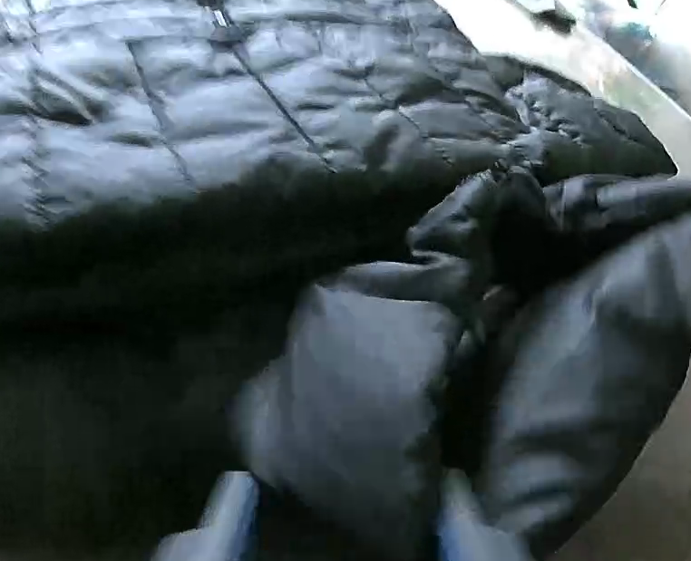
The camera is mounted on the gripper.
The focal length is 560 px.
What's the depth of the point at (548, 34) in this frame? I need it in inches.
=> 27.6in
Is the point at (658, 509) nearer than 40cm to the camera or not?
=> yes
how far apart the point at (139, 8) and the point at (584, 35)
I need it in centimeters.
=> 68.7cm
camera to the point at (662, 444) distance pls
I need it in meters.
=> 0.317m
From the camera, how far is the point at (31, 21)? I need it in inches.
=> 13.4in
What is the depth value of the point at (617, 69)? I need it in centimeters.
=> 71.5cm
